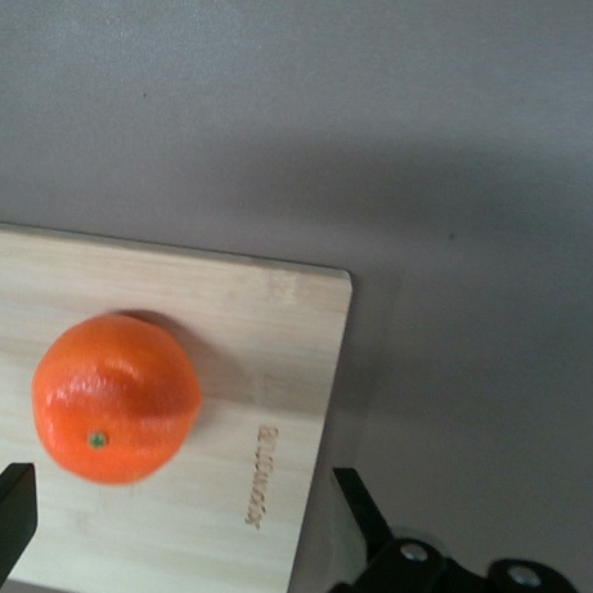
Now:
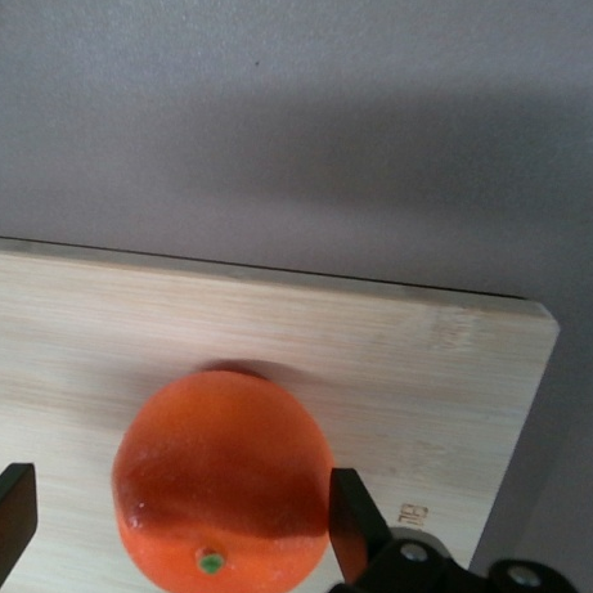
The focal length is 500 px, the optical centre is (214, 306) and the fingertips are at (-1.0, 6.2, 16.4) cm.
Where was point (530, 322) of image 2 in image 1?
[332, 281]
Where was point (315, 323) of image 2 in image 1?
[186, 282]
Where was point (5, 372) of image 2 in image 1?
out of view
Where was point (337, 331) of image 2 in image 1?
[202, 288]
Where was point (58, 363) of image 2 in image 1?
out of view
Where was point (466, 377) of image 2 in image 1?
[294, 323]
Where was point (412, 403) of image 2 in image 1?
[259, 344]
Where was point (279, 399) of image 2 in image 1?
[155, 333]
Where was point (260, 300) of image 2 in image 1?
[147, 264]
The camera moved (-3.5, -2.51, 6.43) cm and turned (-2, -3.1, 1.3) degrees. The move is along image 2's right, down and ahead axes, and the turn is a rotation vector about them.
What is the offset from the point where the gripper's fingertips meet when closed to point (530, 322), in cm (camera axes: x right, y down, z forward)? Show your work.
In image 1: (332, 281)
Lens distortion: small
Without the rotation = (332, 281) rotated by (2, 3.1, -1.3) degrees = (360, 260)
Shift in x = 360 - 530 = -170 px
Pixels from centre = 360 - 214 = 146 px
Depth = (focal length * move right - pixels from centre * move ahead) / shift = (500 * (-3.5) - 146 * 6.43) / (-170) = (-1750 - 938.78) / (-170) = -2688.78 / (-170) = 15.8 cm
Right of the camera = (x - centre x) * depth / focal length = (530 - 214) * 15.8 / 500 = 10.0 cm
Down from the camera = (y - centre y) * depth / focal length = (322 - 306) * 15.8 / 500 = 0.5 cm
Offset = (right, down, depth) - fingertips = (10.0, 0.5, 15.8) - (-1.0, 6.2, 16.4) = (11.0, -5.7, -0.6) cm
Between the fingers? no
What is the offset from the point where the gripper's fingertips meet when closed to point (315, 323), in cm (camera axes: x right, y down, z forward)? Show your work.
In image 1: (186, 282)
Lens distortion: small
Without the rotation = (186, 282) rotated by (2, 3.1, -1.3) degrees = (212, 265)
Shift in x = 212 - 315 = -103 px
Pixels from centre = 212 - 214 = -2 px
Depth = (focal length * move right - pixels from centre * move ahead) / shift = (500 * (-3.5) - (-2) * 6.43) / (-103) = (-1750 - (-12.86)) / (-103) = -1737.14 / (-103) = 16.9 cm
Right of the camera = (x - centre x) * depth / focal length = (315 - 214) * 16.9 / 500 = 3.4 cm
Down from the camera = (y - centre y) * depth / focal length = (323 - 306) * 16.9 / 500 = 0.6 cm
Offset = (right, down, depth) - fingertips = (3.4, 0.6, 16.9) - (-1.0, 6.2, 16.4) = (4.4, -5.6, 0.5) cm
Between the fingers? no
